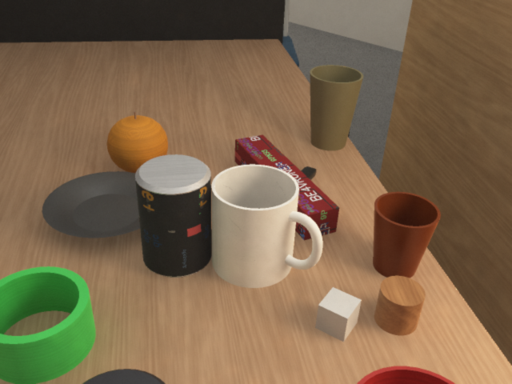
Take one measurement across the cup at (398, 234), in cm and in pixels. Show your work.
Physical size ≈ 5.7 cm
Edge pixels: (374, 234), (431, 236)
Size in the image = √((431 − 374)² + (236 − 234)²) = 57 px
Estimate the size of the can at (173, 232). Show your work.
Physical size ≈ 12.6 cm
Edge pixels: (172, 154), (174, 277)
Size in the image = √((174 − 172)² + (277 − 154)²) = 123 px
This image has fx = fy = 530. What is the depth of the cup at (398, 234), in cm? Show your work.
Distance from the camera = focal length × physical size ÷ size in the image = 530 × 5.7 ÷ 57 = 53.0 cm
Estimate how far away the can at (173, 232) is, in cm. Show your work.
Distance from the camera = focal length × physical size ÷ size in the image = 530 × 12.6 ÷ 123 = 54.3 cm
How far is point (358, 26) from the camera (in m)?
4.00
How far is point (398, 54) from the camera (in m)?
3.77
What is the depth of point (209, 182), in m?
0.52
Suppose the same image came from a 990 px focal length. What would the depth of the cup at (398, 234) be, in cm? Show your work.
Distance from the camera = focal length × physical size ÷ size in the image = 990 × 5.7 ÷ 57 = 99.0 cm
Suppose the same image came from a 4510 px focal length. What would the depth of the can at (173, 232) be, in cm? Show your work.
Distance from the camera = focal length × physical size ÷ size in the image = 4510 × 12.6 ÷ 123 = 462.0 cm
